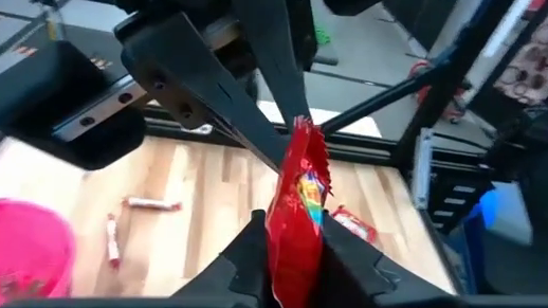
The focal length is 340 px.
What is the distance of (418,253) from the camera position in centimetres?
55.9

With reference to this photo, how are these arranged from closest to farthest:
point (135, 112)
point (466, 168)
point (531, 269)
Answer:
1. point (135, 112)
2. point (466, 168)
3. point (531, 269)

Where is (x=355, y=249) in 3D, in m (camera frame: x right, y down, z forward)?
(0.019, 0.022, 0.078)

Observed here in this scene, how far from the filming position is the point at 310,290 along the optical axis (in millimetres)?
81

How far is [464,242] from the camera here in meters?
0.893

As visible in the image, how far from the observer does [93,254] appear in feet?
1.403

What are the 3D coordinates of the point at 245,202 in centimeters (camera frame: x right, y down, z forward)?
(-4.6, 8.0, 55.8)

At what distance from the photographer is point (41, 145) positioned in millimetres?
143

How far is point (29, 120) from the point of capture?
13.1cm

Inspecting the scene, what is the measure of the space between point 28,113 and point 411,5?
15.098 feet

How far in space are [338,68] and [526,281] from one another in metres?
2.501

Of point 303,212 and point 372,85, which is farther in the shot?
point 372,85

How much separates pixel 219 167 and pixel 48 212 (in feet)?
1.002

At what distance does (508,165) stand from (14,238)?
2.904ft

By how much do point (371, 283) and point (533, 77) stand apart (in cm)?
292.4

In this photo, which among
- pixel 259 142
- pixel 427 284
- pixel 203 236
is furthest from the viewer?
pixel 203 236

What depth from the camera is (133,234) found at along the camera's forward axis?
0.465 m

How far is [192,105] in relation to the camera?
14.5cm

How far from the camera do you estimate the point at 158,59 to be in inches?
4.87

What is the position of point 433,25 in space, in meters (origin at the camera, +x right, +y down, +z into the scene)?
(1.664, -1.339, 3.687)

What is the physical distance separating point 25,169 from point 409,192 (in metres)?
0.665

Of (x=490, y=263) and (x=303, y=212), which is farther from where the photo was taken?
(x=490, y=263)

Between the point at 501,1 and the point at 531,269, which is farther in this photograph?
the point at 531,269
